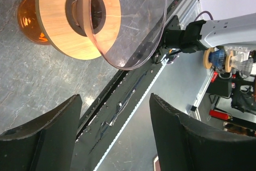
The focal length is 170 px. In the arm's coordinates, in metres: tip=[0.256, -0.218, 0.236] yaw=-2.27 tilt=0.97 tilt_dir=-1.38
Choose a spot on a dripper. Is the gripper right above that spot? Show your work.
Dripper: at (65, 18)
Spot straight below the gripper: (29, 68)
Gap right in the picture ≈ 0.001 m
Gap up in the picture ≈ 0.072 m
Picture right, in the arm's axes = (cos(yaw), sin(yaw)) = (cos(-2.27), sin(-2.27)) = (-0.644, -0.765)
Picture up, in the arm's axes = (-sin(yaw), cos(yaw)) = (0.765, -0.644)
Move = gap right × picture right + gap up × picture up = 0.001 × (-0.644, -0.765) + 0.072 × (0.765, -0.644) = (0.054, -0.047) m
New position = tip + move = (0.256, -0.218) + (0.054, -0.047) = (0.310, -0.265) m
Length of the move = √(0.054² + (-0.047)²) = 0.072 m
Lined up (within 0.02 m)? 0.072 ≥ 0.02, so no
